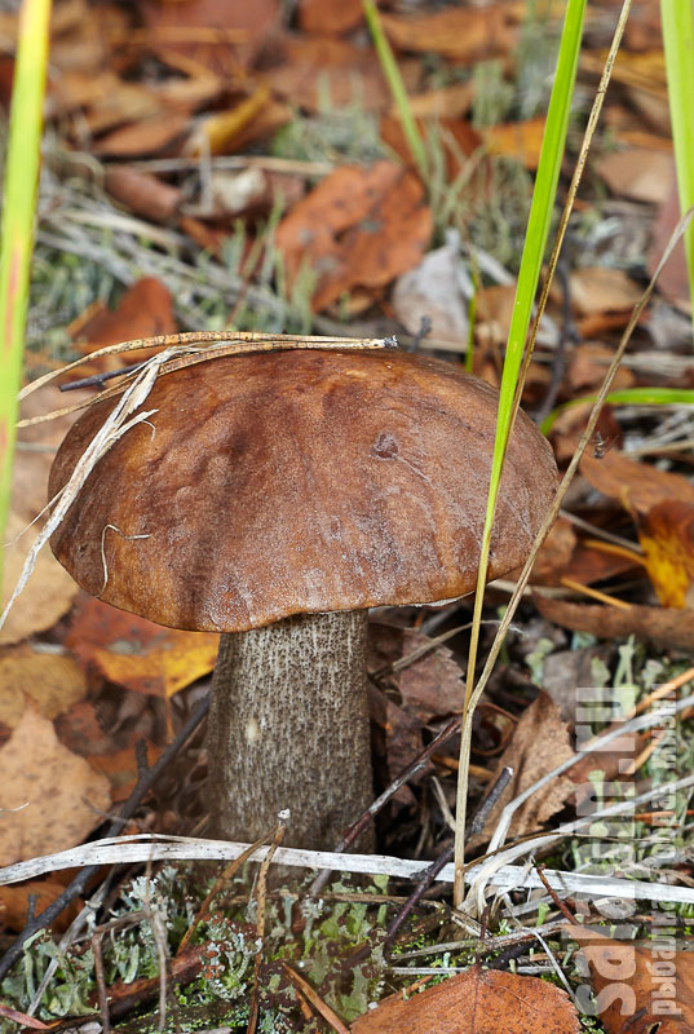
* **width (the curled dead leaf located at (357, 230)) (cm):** 3.3
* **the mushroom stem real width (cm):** 2.7
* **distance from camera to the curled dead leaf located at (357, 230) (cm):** 38.9
